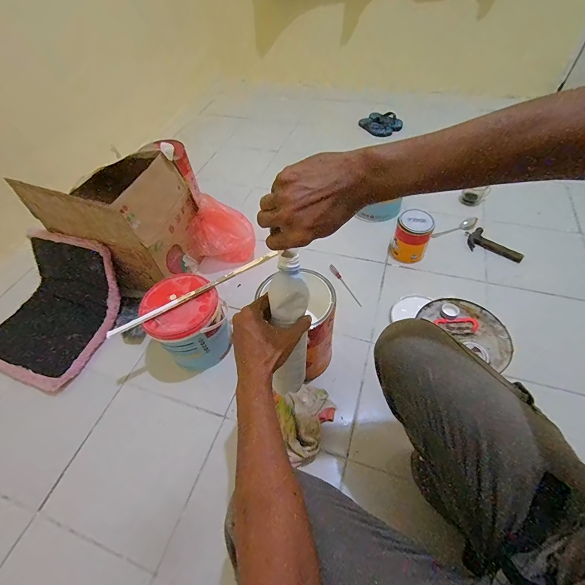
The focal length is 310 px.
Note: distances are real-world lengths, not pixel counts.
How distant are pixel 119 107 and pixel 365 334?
6.513 feet

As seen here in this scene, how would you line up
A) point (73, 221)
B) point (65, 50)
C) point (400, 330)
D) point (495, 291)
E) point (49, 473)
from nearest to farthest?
point (400, 330) → point (49, 473) → point (73, 221) → point (495, 291) → point (65, 50)

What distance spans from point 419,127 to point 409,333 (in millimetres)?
1574

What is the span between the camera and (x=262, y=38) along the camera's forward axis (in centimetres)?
179.4

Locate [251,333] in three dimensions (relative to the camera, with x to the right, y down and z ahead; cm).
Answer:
(-5.5, 5.6, 42.2)

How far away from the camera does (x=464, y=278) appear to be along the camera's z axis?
0.96 meters

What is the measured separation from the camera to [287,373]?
0.51 m

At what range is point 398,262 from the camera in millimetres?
1017

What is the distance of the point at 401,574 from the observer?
13.53 inches

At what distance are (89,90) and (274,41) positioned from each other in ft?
3.53

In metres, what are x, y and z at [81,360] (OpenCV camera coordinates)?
(-0.588, 0.188, 0.864)

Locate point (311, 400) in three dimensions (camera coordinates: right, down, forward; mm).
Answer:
(45, 257, 740)

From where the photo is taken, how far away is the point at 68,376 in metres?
0.84

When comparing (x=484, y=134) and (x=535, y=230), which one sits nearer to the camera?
(x=484, y=134)

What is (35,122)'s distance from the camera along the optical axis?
4.980 ft

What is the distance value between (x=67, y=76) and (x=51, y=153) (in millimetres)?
438

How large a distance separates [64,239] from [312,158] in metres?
0.86

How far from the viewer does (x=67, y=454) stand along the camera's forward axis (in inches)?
30.39

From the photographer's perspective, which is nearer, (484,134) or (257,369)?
(484,134)

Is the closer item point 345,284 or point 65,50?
point 345,284

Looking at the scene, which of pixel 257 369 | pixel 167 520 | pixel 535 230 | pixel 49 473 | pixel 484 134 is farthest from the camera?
pixel 535 230

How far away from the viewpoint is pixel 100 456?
735 millimetres

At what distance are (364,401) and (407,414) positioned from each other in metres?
0.36
